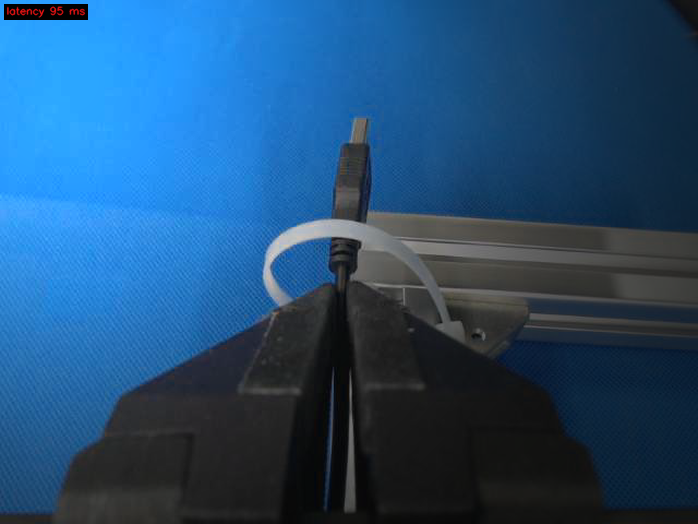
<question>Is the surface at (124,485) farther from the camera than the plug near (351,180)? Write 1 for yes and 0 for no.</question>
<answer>0</answer>
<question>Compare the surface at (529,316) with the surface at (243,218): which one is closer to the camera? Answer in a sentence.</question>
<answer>It looks like the surface at (529,316) is nearer.</answer>
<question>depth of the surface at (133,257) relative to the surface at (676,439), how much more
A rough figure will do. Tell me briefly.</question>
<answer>Estimated 35 millimeters.</answer>
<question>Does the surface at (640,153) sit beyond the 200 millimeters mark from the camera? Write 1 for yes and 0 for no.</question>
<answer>1</answer>
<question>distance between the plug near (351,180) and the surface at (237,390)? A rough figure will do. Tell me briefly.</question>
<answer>Roughly 91 millimeters in a straight line.</answer>
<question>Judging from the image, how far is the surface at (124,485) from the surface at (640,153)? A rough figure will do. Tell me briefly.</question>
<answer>256 millimeters or so.</answer>
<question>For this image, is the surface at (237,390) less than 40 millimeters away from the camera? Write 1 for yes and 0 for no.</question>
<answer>0</answer>
